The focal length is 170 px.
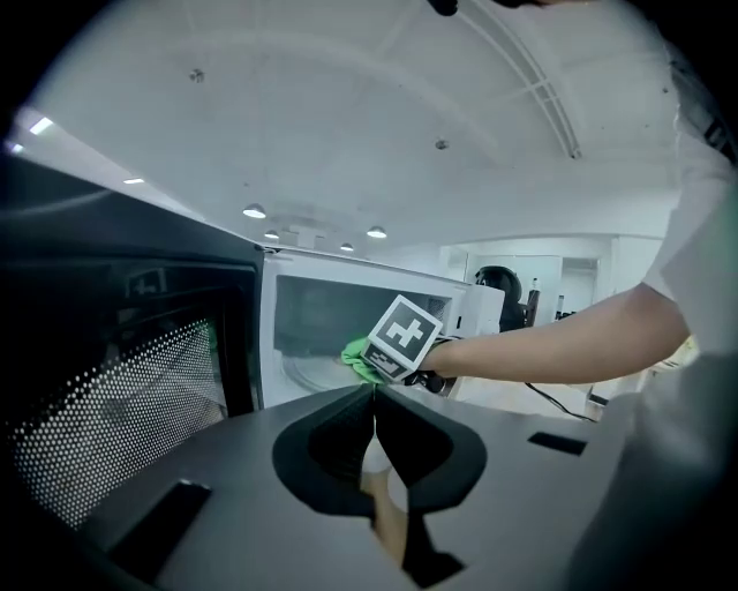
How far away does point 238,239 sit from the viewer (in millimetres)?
122

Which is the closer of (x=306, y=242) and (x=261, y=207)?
(x=261, y=207)

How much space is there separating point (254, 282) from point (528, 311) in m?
3.352

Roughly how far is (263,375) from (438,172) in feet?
14.746

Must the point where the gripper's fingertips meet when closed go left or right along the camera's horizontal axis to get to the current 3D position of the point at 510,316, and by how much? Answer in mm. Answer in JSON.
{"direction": "right", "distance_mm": 571}

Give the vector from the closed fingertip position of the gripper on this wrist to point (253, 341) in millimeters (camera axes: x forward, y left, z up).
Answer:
(60, 141, 4)

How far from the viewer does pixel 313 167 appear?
135.68 inches

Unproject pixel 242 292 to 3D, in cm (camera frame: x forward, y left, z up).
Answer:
(14.4, 12.3, 0.4)

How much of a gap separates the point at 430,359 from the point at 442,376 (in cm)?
4.1

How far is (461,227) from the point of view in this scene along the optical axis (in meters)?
3.464

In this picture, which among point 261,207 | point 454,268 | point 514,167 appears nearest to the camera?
point 514,167

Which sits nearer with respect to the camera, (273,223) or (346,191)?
(346,191)

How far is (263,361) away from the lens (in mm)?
214

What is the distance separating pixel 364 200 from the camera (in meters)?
4.812

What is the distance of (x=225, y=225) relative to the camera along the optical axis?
4.969 m

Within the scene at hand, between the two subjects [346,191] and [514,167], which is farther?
[346,191]

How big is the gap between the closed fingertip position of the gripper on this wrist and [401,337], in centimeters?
7.9

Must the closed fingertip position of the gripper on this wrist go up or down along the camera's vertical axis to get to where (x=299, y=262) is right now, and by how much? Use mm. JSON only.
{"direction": "up", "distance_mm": 98}

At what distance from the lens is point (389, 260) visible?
674.2 centimetres

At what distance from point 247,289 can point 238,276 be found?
2.2cm

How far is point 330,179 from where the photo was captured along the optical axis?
390.8 centimetres

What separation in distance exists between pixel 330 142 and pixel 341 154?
380mm

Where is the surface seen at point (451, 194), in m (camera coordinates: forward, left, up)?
(3.608, -1.901, 2.448)

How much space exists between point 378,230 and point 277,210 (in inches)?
147.22

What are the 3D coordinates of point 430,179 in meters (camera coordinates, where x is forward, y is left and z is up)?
(3.546, -1.387, 2.770)

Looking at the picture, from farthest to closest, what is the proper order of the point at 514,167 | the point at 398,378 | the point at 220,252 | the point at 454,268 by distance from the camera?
1. the point at 454,268
2. the point at 514,167
3. the point at 398,378
4. the point at 220,252

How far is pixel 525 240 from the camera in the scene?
2.760 m
